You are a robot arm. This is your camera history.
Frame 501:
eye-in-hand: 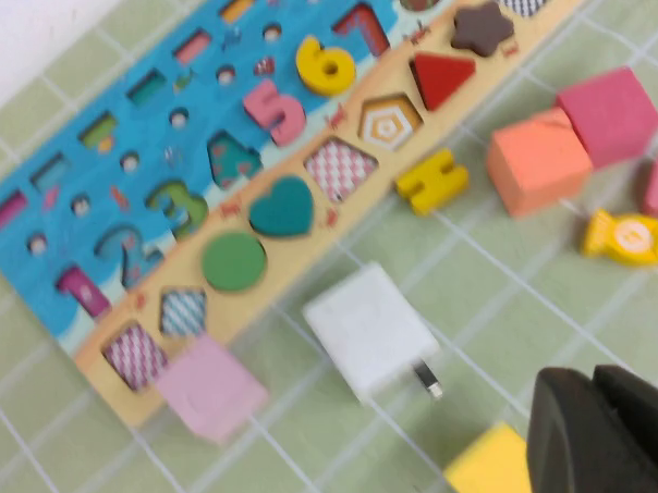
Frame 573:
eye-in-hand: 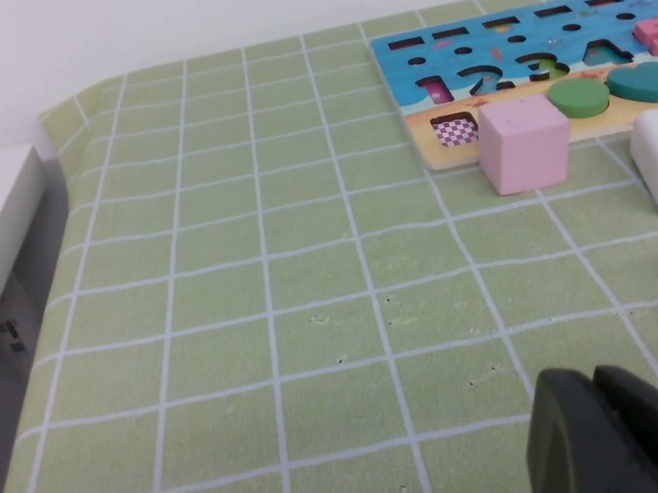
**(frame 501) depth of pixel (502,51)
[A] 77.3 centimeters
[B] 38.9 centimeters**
[B]

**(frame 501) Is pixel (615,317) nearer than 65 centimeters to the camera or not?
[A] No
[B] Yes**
[B]

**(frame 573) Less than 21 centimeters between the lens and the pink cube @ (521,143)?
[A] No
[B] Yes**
[A]

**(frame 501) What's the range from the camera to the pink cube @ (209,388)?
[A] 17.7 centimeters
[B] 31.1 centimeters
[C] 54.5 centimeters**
[B]

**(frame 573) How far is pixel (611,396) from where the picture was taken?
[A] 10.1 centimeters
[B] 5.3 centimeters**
[A]

